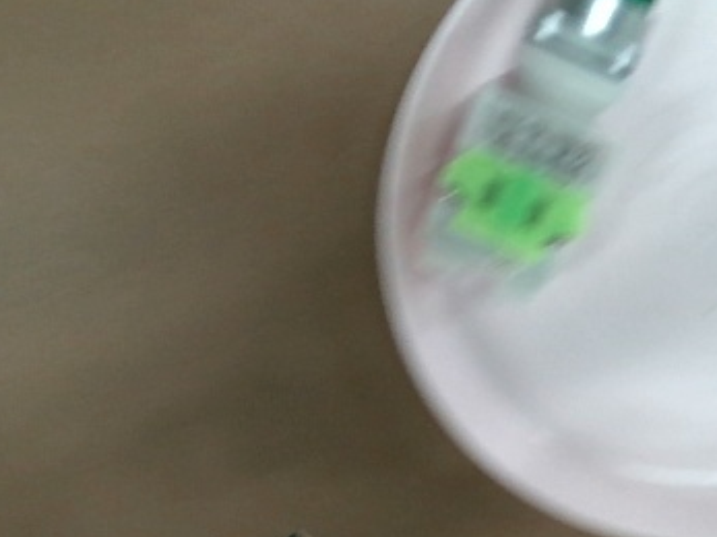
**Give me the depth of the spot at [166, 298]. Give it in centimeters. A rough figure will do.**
That's 25 cm.

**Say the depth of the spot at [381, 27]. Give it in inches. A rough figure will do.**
Looks like 9 in.

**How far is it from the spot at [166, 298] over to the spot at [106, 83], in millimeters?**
approx 63 mm

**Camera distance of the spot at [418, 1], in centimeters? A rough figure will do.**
I'd estimate 21 cm.

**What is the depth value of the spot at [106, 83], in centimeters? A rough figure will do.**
I'd say 24 cm.

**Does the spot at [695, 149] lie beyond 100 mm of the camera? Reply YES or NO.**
YES

